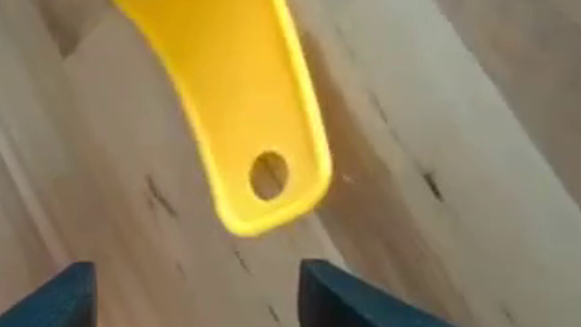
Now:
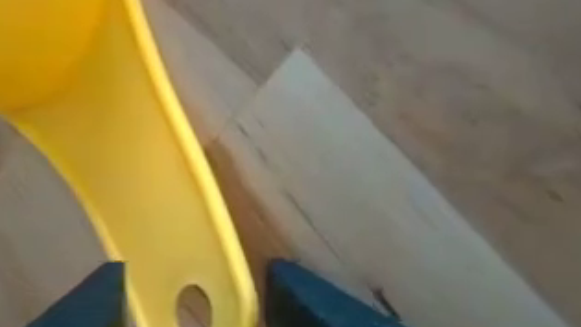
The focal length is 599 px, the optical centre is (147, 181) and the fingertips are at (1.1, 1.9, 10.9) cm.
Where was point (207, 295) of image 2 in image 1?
[285, 160]
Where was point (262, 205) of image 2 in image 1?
[342, 94]
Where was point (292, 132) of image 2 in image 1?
[382, 33]
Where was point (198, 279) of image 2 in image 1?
[277, 147]
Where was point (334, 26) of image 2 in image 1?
out of view
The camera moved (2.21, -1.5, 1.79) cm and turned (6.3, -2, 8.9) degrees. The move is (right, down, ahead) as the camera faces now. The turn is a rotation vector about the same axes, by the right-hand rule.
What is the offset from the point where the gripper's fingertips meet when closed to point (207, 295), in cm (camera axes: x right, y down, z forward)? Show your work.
Match in image 1: (285, 160)
Lens distortion: small
Corrected for the turn = (285, 160) rotated by (-6.3, 2, -8.9) degrees = (307, 203)
Parallax in x = 307 − 207 = 100 px
Pixels from centre = 307 − 147 = 160 px
Depth = (focal length × move right − pixels from centre × move ahead) ÷ parallax = (599 × 2.21 − 160 × 1.79) ÷ 100 = (1323.79 − 286.4) ÷ 100 = 1037.39 ÷ 100 = 10.4 cm
Right of the camera = (x − centre x) × depth ÷ focal length = (207 − 147) × 10.4 ÷ 599 = 1.0 cm
Down from the camera = (y − centre y) × depth ÷ focal length = (295 − 181) × 10.4 ÷ 599 = 2.0 cm
From the fingertips = (right, down, depth) − fingertips = (1.0, 2.0, 10.4) − (1.1, 1.9, 10.9) = (-0.1, 0.1, -0.5) cm
If I closed now, would that point be between the fingertips? yes
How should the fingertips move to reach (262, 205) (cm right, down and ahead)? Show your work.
Match in image 1: (342, 94)
Lens distortion: small
Corrected for the turn = (342, 94) rotated by (-6.3, 2, -8.9) degrees = (352, 129)
Parallax in x = 352 − 262 = 90 px
Pixels from centre = 352 − 147 = 205 px
Depth = (focal length × move right − pixels from centre × move ahead) ÷ parallax = (599 × 2.21 − 205 × 1.79) ÷ 90 = (1323.79 − 366.95) ÷ 90 = 956.84 ÷ 90 = 10.6 cm
Right of the camera = (x − centre x) × depth ÷ focal length = (262 − 147) × 10.6 ÷ 599 = 2.0 cm
Down from the camera = (y − centre y) × depth ÷ focal length = (205 − 181) × 10.6 ÷ 599 = 0.4 cm
From the fingertips = (right, down, depth) − fingertips = (2.0, 0.4, 10.6) − (1.1, 1.9, 10.9) = (0.9, -1.5, -0.3) cm
If I closed now, would that point be between the fingertips? maybe
